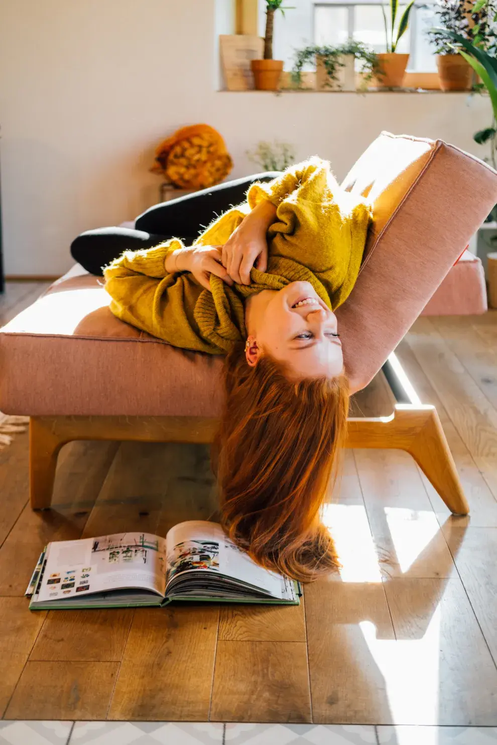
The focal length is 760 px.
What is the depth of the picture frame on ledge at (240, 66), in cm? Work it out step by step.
Endpoints: (240, 34), (240, 91)
Physical span ≈ 31.9 cm
Apparent span = 91 - 34 = 57 px
Distance from the camera = focal length × physical span / apparent span = 760 × 31.9 / 57 = 425.3 cm
